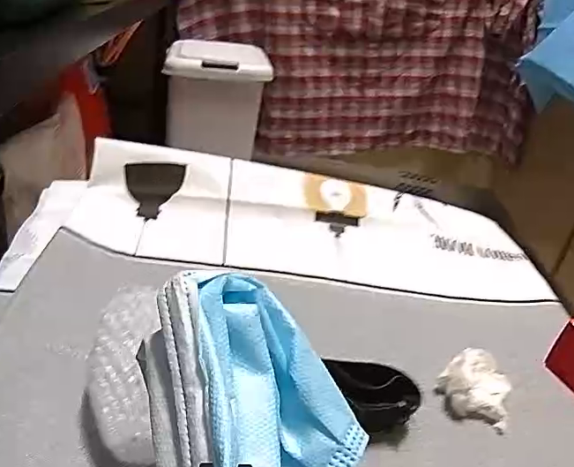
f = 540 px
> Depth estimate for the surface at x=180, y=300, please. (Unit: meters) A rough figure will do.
I'd estimate 0.15 m.
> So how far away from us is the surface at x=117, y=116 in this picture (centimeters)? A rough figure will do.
It's roughly 110 cm from the lens.
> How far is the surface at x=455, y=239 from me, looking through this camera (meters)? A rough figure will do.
That's 0.50 m.
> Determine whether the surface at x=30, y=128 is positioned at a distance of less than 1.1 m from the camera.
yes
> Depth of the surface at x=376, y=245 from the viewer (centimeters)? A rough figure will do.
Somewhere near 47 cm.
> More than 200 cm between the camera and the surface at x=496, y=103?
no
